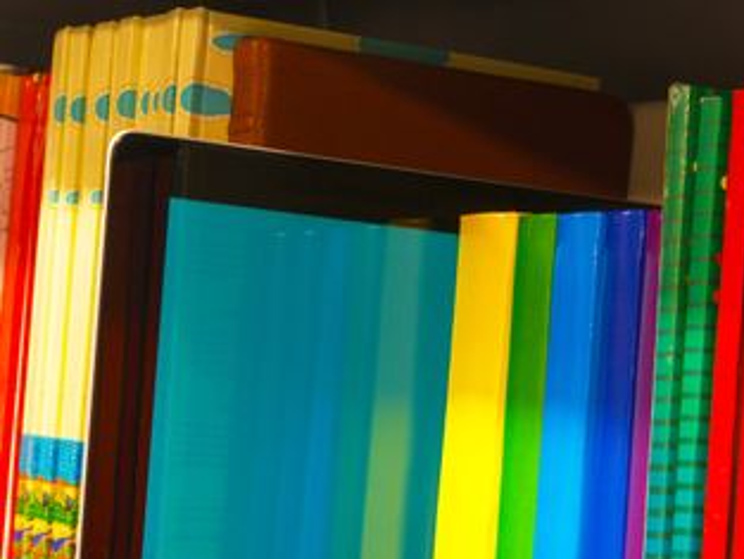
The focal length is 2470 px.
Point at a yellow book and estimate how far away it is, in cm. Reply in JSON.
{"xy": [58, 331], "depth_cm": 89.4}
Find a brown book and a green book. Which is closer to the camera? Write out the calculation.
Brown book: pixel (429, 120), depth ≈ 86.2 cm
Green book: pixel (666, 434), depth ≈ 73.7 cm
Comparison: 73.7 < 86.2
Closer to the camera: green book
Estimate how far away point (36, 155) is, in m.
0.931
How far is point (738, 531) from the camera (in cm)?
72.0
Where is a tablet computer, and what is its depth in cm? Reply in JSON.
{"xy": [265, 438], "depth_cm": 81.7}
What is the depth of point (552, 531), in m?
0.778
